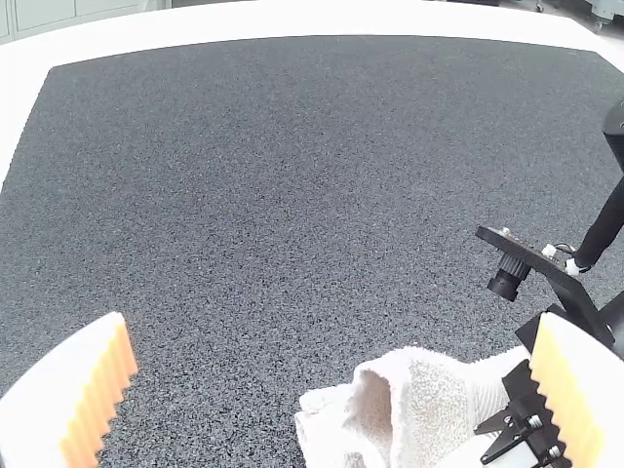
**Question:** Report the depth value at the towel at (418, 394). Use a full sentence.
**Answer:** The towel at (418, 394) is at a depth of 23.0 centimeters.

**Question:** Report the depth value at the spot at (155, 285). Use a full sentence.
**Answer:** The spot at (155, 285) is at a depth of 35.9 centimeters.

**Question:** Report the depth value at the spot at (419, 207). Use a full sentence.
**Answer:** The spot at (419, 207) is at a depth of 45.4 centimeters.

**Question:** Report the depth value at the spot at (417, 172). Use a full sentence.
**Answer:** The spot at (417, 172) is at a depth of 49.2 centimeters.

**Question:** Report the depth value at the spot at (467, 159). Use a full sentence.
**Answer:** The spot at (467, 159) is at a depth of 52.0 centimeters.

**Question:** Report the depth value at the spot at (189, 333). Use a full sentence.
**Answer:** The spot at (189, 333) is at a depth of 33.2 centimeters.

